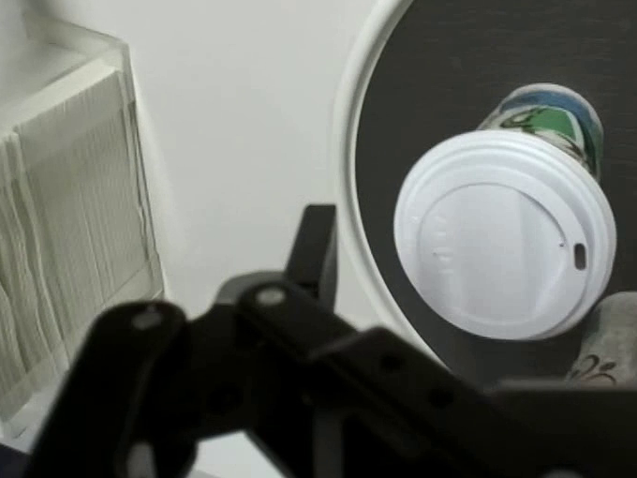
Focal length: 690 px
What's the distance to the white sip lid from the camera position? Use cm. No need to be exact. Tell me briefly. About 27 centimetres.
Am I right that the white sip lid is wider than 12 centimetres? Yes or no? no
